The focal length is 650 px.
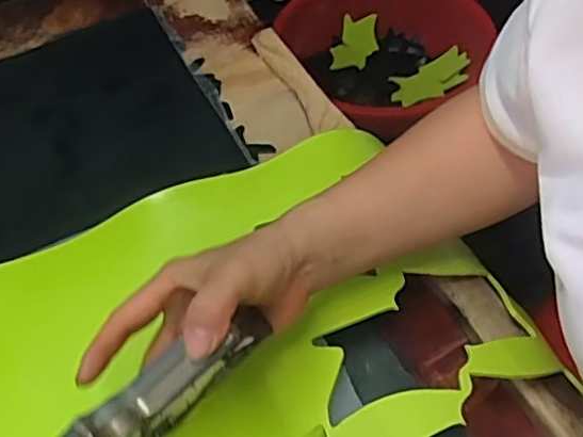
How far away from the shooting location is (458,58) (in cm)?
121.8

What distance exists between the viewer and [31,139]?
61.7 centimetres

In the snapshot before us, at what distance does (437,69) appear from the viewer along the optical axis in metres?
1.220

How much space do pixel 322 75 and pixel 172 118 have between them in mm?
653

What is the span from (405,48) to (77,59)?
77.5cm

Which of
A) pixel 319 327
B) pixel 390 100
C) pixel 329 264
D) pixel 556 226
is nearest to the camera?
pixel 556 226

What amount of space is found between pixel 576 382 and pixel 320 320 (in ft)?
0.593

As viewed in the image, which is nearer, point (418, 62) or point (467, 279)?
point (467, 279)

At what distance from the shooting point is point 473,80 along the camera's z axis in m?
1.164

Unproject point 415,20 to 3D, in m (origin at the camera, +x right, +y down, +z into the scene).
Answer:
(0.242, -0.387, 1.270)

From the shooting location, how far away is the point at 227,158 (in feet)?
1.981

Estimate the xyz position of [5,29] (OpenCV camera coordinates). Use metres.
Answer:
(-0.318, -0.210, 0.728)

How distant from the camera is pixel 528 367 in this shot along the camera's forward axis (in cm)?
42.0

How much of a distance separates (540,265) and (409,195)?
0.741ft

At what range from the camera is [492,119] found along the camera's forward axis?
1.311 ft

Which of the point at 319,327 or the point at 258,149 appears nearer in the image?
the point at 319,327

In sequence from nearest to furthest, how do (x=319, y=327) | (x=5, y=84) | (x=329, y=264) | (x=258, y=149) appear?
(x=329, y=264), (x=319, y=327), (x=258, y=149), (x=5, y=84)

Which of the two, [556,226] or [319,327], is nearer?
[556,226]

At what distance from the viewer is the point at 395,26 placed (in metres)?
1.290

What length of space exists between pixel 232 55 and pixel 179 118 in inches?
4.06

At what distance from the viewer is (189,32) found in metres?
0.714

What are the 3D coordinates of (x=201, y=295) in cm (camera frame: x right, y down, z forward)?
(-4.4, 3.8, 32.4)

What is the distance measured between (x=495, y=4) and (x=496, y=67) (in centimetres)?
178.8
